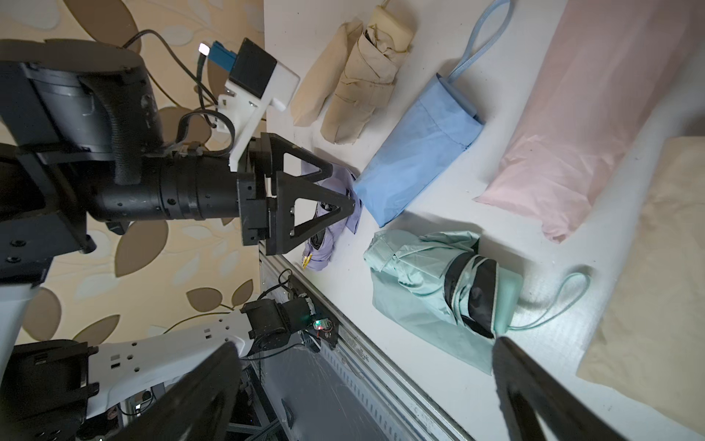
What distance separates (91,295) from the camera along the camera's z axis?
0.559m

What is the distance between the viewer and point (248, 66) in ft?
0.653

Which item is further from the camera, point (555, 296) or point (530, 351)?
point (530, 351)

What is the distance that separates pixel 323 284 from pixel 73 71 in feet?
1.407

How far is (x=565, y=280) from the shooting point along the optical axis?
0.206 m

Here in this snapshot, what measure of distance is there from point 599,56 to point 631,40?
0.043ft

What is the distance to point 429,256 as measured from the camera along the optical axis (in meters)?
0.258

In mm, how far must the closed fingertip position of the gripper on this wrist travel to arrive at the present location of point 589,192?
181

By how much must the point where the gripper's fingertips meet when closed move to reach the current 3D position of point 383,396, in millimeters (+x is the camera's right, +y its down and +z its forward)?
(42, 225, 310)

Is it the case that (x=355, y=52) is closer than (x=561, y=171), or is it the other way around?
(x=561, y=171)

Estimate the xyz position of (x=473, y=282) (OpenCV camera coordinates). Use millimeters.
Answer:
(107, 57, 230)

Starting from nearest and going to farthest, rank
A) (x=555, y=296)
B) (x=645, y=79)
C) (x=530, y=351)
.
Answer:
(x=645, y=79) → (x=555, y=296) → (x=530, y=351)

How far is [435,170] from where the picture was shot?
0.273 metres

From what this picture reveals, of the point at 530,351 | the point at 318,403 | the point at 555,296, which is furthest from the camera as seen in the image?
the point at 318,403

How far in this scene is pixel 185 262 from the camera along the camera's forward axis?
2.181ft

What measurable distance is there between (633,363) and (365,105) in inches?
12.58

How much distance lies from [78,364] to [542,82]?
55.6 centimetres

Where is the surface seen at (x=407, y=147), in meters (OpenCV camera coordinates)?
(0.053, -0.068, 0.265)

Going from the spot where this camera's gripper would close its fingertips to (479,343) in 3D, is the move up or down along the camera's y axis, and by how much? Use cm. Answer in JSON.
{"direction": "down", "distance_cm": 7.8}

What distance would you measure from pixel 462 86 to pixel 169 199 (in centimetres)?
29.0

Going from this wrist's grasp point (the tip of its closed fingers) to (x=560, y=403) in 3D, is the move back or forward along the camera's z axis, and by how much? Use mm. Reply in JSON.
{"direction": "back", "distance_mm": 33}

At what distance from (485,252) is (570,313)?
0.079m

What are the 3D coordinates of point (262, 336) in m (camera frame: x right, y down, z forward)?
(-0.173, 0.203, 0.447)

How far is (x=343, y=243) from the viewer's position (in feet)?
1.419

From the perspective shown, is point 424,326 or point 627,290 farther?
point 424,326

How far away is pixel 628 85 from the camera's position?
146mm

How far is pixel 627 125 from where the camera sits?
150mm
